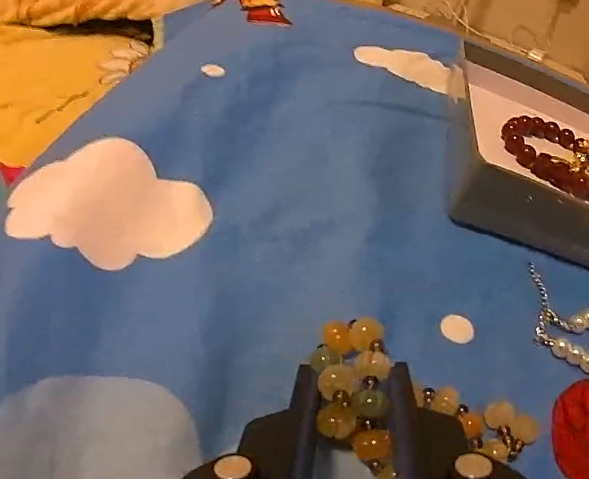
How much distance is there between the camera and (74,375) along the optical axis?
11.7 cm

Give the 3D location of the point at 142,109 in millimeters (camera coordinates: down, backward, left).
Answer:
(-60, -201, 71)

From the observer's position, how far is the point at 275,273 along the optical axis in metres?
0.156

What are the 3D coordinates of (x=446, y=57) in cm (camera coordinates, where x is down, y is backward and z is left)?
(-14.4, -32.9, -11.4)

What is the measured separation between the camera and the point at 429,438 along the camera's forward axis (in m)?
0.084

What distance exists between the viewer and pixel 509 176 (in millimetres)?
167

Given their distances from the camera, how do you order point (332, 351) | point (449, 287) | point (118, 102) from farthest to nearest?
point (118, 102) → point (449, 287) → point (332, 351)

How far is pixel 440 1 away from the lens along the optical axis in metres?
0.938

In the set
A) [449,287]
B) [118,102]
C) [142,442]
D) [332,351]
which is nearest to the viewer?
[142,442]

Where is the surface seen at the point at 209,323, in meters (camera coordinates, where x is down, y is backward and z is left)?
(0.025, -0.138, 0.026)

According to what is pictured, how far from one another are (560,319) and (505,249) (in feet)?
0.130

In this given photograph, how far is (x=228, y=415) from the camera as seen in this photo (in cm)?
11.9

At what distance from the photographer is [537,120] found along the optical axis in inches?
10.22

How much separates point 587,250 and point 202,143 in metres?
0.178

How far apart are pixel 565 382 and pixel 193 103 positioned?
200 mm

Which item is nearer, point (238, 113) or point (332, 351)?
point (332, 351)

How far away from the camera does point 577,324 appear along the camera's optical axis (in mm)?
159

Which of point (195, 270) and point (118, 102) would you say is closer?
point (195, 270)

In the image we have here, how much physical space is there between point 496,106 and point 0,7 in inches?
33.57

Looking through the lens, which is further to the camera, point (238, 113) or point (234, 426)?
point (238, 113)

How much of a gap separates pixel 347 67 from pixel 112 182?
0.571 feet

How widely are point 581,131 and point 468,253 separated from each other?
0.206m

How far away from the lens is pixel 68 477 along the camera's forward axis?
9.7 centimetres
